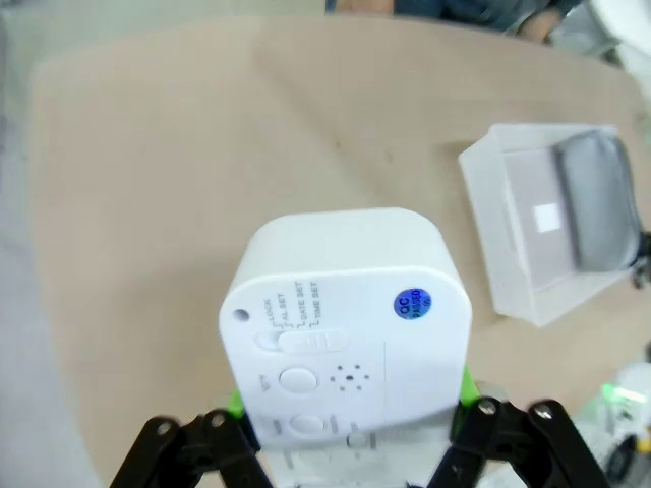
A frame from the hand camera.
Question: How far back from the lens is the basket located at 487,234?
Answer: 0.387 meters.

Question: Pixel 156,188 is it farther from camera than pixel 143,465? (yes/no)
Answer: Yes.

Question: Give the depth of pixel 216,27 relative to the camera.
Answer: 0.337 meters.

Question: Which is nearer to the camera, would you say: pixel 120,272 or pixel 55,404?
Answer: Pixel 120,272.

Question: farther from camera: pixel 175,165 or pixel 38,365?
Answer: Pixel 38,365.

